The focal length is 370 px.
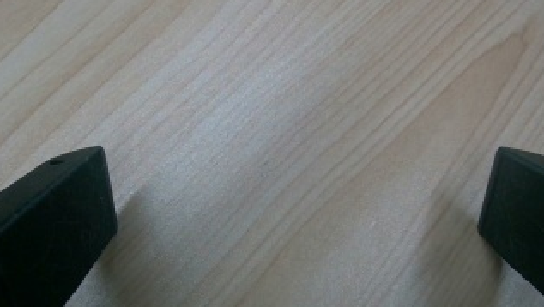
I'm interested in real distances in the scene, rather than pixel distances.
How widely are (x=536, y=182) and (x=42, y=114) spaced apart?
123 millimetres

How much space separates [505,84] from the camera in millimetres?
114

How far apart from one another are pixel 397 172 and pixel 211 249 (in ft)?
0.175

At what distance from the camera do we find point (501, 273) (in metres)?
0.090

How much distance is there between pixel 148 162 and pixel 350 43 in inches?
2.84

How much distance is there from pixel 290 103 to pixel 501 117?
6.2 cm

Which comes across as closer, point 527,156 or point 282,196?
point 527,156

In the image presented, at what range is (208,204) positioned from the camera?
9.6 cm

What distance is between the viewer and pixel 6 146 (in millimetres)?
102

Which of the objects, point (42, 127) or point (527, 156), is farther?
point (42, 127)

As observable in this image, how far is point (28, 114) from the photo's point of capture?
0.349 ft

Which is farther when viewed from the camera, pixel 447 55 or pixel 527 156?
pixel 447 55

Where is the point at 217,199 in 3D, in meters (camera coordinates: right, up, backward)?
(-0.014, -0.012, -0.097)

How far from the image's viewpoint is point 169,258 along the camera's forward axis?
3.54 inches

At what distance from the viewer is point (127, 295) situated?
8.6cm

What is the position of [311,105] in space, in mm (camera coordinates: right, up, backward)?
(12, 14, -110)

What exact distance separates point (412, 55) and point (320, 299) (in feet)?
0.262

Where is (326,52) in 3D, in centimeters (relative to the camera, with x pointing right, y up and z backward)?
(1.7, 3.2, -11.8)

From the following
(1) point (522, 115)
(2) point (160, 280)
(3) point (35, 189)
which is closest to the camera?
(3) point (35, 189)

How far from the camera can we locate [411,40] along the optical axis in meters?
0.121

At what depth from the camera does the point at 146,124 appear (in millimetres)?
106

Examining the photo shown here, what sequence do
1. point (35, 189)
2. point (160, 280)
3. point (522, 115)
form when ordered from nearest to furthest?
1. point (35, 189)
2. point (160, 280)
3. point (522, 115)
